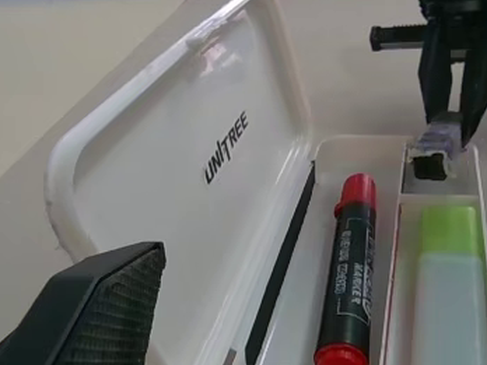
**Question:** Someone told to hand over the left one of the thin black strip and the lid, as seen in this photo, gives the thin black strip. Was that wrong?
**Answer:** no

**Question:** If this photo is mirrored horizontally, which side of the thin black strip will the lid be on, right or left?
**Answer:** left

